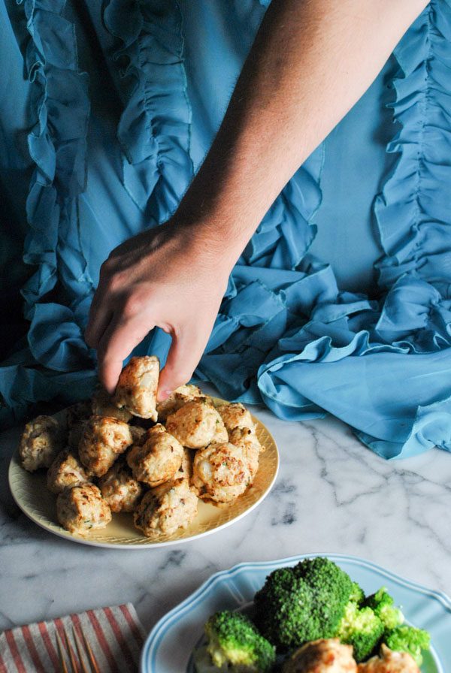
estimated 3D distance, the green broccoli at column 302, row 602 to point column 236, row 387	14 in
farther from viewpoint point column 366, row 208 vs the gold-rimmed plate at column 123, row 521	Point column 366, row 208
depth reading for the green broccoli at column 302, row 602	28 in
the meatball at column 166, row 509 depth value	32 in
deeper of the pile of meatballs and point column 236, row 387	Point column 236, row 387
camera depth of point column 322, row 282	44 in
